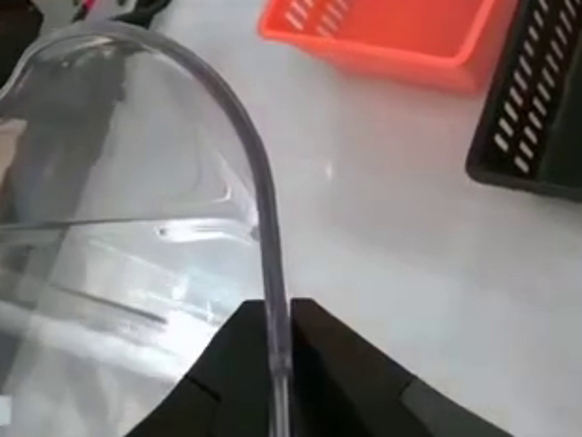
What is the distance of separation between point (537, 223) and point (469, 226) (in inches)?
1.16

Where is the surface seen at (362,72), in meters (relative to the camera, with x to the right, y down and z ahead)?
(0.039, -0.081, 0.349)

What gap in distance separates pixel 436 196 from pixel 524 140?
5.2 centimetres

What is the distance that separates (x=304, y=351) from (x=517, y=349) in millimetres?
217

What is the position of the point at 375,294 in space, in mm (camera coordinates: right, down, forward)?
(42, 39, 316)

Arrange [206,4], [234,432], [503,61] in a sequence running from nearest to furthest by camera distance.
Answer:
[234,432]
[503,61]
[206,4]

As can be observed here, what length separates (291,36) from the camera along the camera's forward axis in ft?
1.036

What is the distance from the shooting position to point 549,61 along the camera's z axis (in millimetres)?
285

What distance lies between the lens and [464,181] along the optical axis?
0.311 metres

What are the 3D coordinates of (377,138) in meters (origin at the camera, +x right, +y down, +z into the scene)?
(0.046, -0.043, 0.342)

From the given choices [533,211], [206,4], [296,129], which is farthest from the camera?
[206,4]

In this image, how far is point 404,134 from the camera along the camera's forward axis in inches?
13.18

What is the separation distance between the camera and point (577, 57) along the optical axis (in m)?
0.301

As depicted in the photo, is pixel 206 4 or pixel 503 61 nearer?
pixel 503 61

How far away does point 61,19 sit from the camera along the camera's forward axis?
45.3 centimetres

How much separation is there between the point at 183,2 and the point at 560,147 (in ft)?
0.940

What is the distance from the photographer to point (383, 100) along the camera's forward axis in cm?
34.6

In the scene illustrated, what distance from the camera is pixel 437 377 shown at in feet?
0.950

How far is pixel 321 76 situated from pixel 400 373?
313mm

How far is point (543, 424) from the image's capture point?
0.264 metres

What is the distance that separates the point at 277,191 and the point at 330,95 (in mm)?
64

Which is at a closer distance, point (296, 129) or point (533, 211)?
point (533, 211)

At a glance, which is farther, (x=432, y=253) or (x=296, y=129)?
(x=296, y=129)
